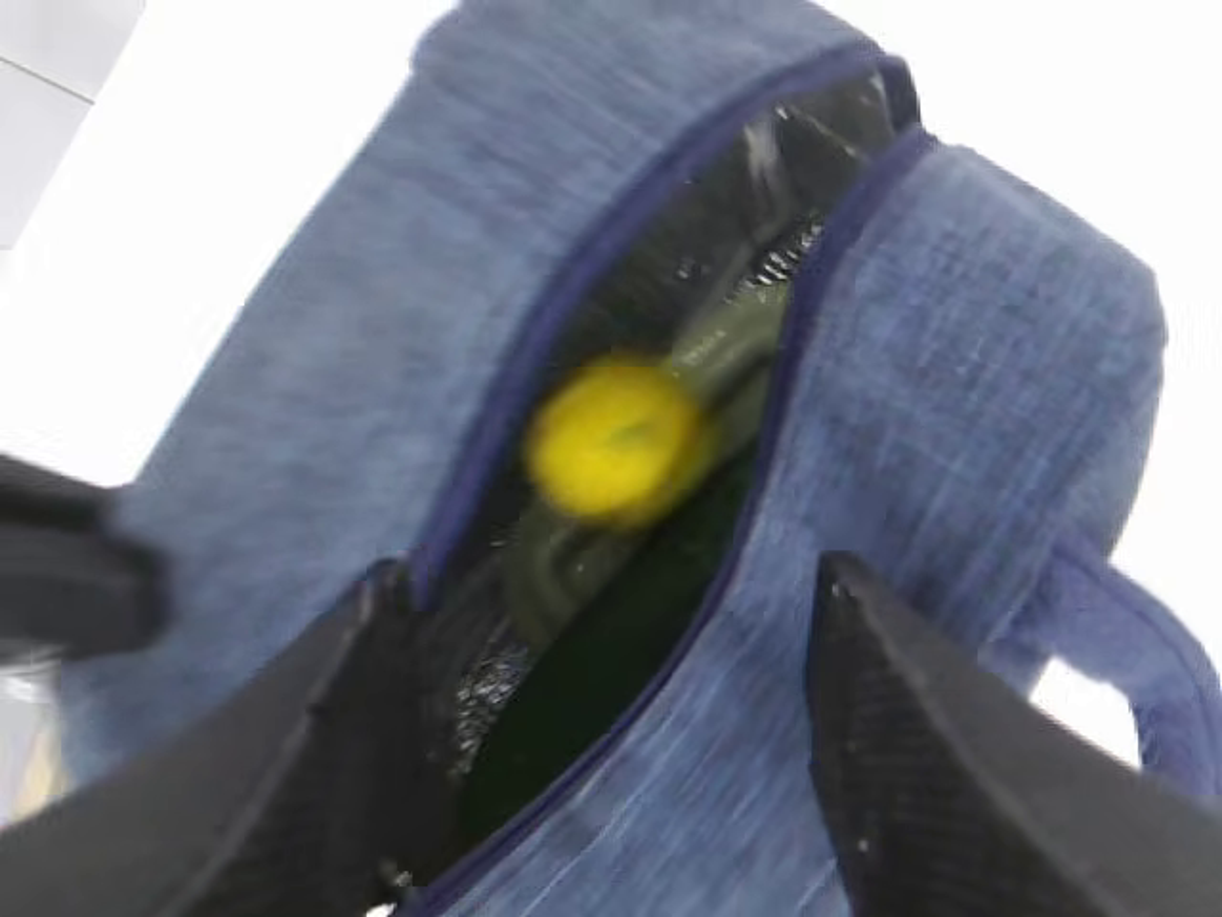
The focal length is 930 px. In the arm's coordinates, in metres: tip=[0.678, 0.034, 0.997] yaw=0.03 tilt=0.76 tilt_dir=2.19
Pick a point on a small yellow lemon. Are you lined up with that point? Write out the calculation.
Small yellow lemon: at (611, 438)
Spot straight below the gripper: (894, 604)
Error right in the picture ≈ -0.011 m
Error up in the picture ≈ 0.028 m
Picture right, in the arm's axes = (cos(yaw), sin(yaw)) = (cos(0.03), sin(0.03)) = (1.000, 0.030)
Picture up, in the arm's axes = (-sin(yaw), cos(yaw)) = (-0.030, 1.000)
Move = error right × picture right + error up × picture up = -0.011 × (1.000, 0.030) + 0.028 × (-0.030, 1.000) = (-0.012, 0.028) m
Target = tip + move = (0.678, 0.034) + (-0.012, 0.028) = (0.666, 0.062) m
Length of the move = √((-0.012)² + 0.028²) = 0.030 m
Lined up (within 0.02 m)? 0.030 ≥ 0.02, so no
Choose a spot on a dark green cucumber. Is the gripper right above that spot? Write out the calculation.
Dark green cucumber: at (734, 344)
Spot straight below the gripper: (894, 604)
Error right in the picture ≈ 0.007 m, after correcting for the viewing angle (in raw pixels, the point is left of the landing spot)
Error up in the picture ≈ 0.045 m
Picture right, in the arm's axes = (cos(yaw), sin(yaw)) = (cos(0.03), sin(0.03)) = (1.000, 0.030)
Picture up, in the arm's axes = (-sin(yaw), cos(yaw)) = (-0.030, 1.000)
Move = error right × picture right + error up × picture up = 0.007 × (1.000, 0.030) + 0.045 × (-0.030, 1.000) = (0.006, 0.045) m
Target = tip + move = (0.678, 0.034) + (0.006, 0.045) = (0.684, 0.079) m
Length of the move = √(0.006² + 0.045²) = 0.045 m
Lined up (within 0.02 m)? 0.045 ≥ 0.02, so no
